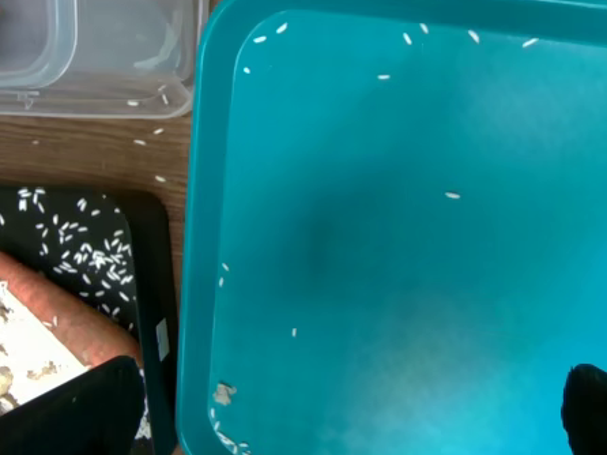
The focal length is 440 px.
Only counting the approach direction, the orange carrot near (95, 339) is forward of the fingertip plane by 13 centimetres.
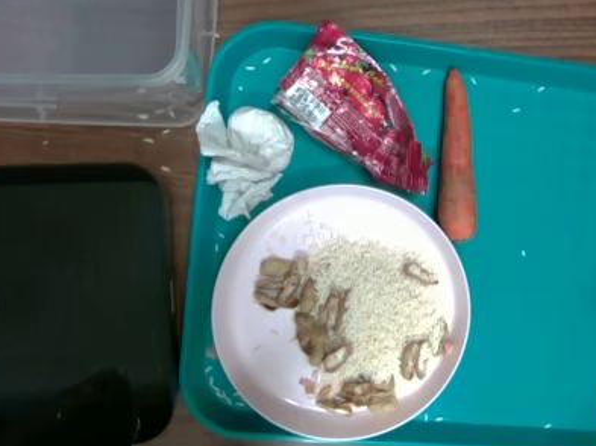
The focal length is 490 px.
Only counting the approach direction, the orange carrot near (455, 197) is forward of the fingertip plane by 26 centimetres.
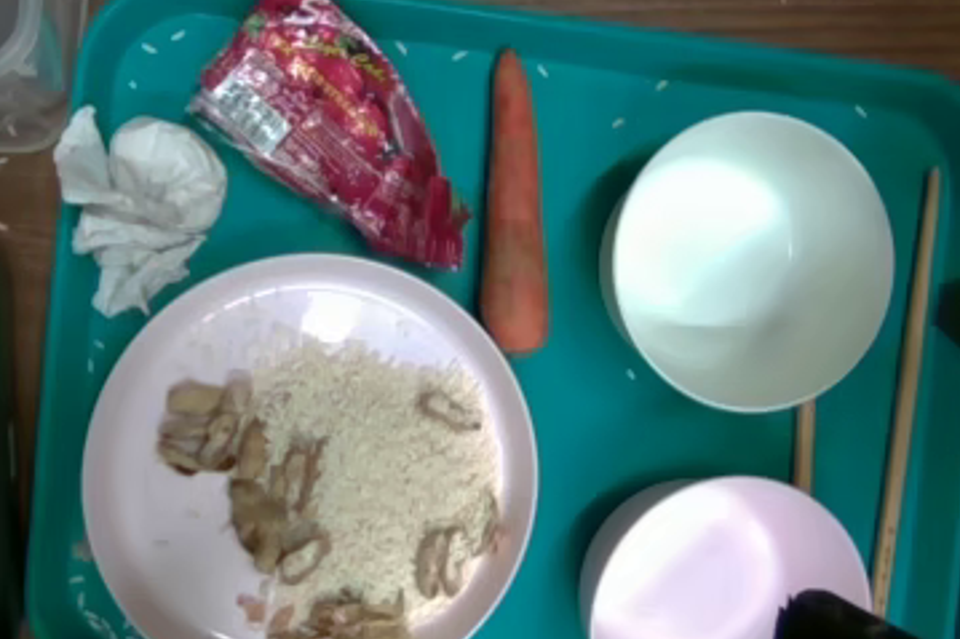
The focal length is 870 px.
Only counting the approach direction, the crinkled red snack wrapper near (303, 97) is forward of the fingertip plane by 29 centimetres.
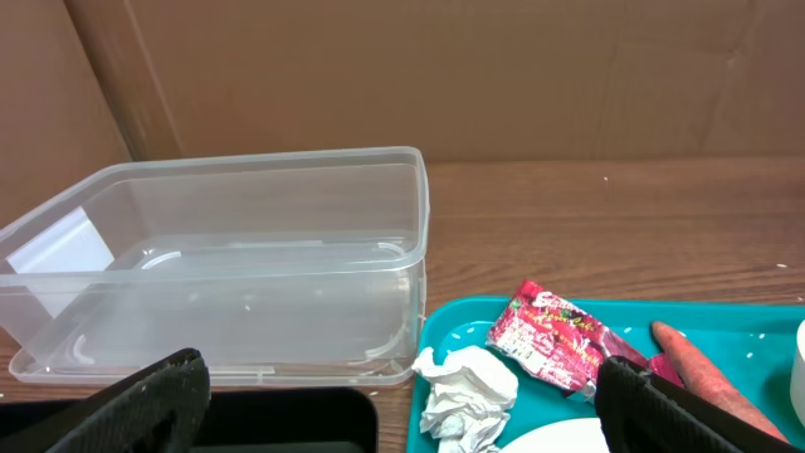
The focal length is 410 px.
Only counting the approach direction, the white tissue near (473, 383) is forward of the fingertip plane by 11 centimetres.
